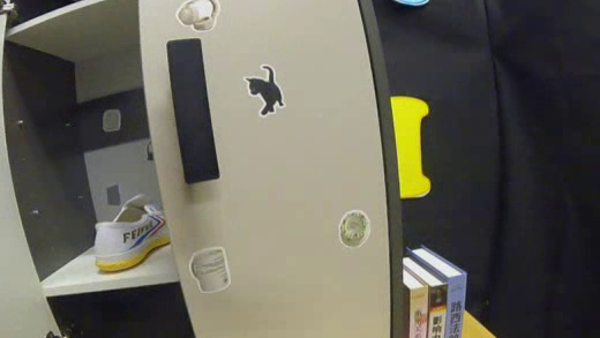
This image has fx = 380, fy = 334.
the shoe cabinet at (x=89, y=28) depth from viewpoint ... 52.5 centimetres.
